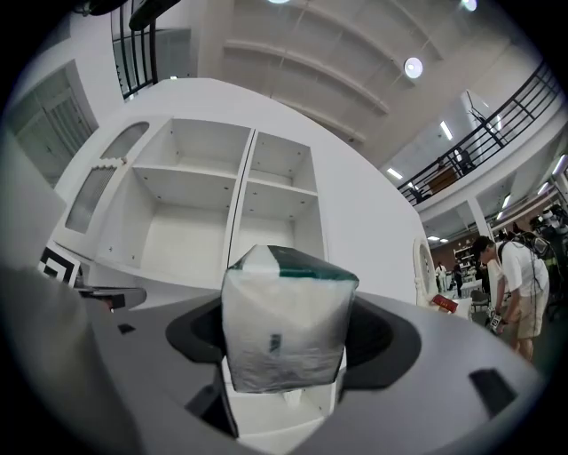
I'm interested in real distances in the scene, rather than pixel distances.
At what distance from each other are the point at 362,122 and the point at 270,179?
176.87 inches

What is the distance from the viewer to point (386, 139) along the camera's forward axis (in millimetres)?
3143

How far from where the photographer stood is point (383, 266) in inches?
32.29

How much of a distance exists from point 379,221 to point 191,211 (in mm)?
1291

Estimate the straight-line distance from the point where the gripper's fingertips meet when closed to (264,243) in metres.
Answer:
0.507

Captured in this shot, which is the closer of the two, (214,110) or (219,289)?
(219,289)

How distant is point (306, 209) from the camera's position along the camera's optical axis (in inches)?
22.11

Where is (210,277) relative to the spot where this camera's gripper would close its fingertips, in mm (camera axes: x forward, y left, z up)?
(370, 295, -152)

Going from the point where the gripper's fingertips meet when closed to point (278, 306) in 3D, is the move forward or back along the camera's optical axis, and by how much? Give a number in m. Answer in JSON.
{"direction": "back", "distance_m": 0.051}

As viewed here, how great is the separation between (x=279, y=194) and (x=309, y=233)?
0.186 meters

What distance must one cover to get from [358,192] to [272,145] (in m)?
0.797

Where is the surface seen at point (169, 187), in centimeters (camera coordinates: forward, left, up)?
(40.3, 43.8, 14.5)

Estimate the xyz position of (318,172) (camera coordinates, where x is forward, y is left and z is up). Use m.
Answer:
(0.541, -0.135, 0.227)

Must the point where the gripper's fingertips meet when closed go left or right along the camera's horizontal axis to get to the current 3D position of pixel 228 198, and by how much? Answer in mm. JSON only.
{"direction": "left", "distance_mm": 217}

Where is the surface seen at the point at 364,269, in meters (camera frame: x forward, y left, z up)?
(0.737, -0.478, -0.266)

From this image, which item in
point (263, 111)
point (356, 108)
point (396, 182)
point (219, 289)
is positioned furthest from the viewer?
point (396, 182)

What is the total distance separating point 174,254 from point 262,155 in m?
0.619

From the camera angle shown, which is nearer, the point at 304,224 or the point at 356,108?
the point at 304,224

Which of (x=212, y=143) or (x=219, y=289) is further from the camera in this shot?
(x=212, y=143)

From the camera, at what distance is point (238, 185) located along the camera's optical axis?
0.389 m

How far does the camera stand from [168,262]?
43.1 centimetres

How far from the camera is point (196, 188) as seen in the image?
1.394 ft

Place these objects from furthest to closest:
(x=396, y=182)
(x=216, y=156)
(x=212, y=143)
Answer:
1. (x=396, y=182)
2. (x=216, y=156)
3. (x=212, y=143)

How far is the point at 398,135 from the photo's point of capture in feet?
9.016

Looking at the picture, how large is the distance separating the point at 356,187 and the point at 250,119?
1053mm

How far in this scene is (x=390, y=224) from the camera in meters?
1.055

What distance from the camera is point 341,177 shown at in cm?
101.7
